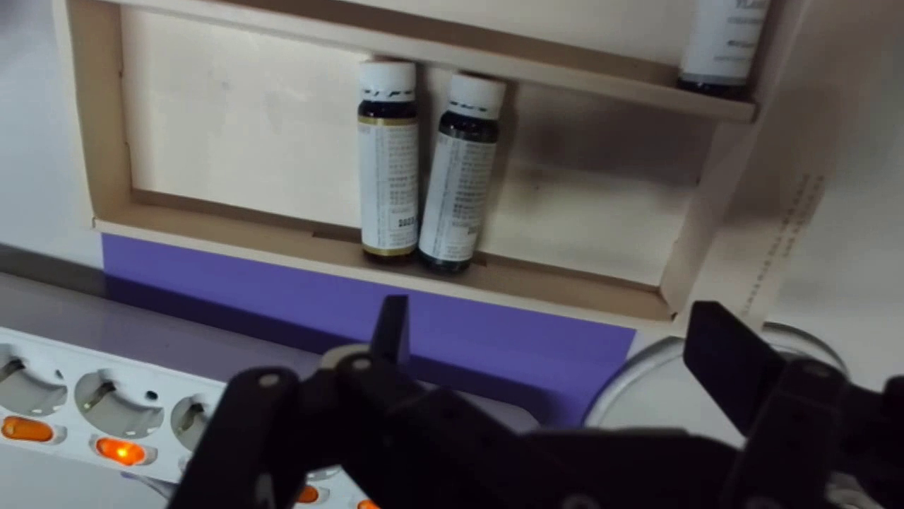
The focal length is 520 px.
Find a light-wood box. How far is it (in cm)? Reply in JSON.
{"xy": [657, 191], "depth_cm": 22.4}
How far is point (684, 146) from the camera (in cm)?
21.6
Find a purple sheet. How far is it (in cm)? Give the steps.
Location: (532, 359)
Edge pixels: (109, 290), (606, 380)
Span in pixels = sqrt((606 - 109)^2 + (380 - 290)^2) = 505 px
True span: about 25.4 cm
Distance from the camera = focal length * true span / span in pixels = 520 * 25.4 / 505 = 26.2 cm
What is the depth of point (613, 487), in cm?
8.1
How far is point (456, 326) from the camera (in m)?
0.26
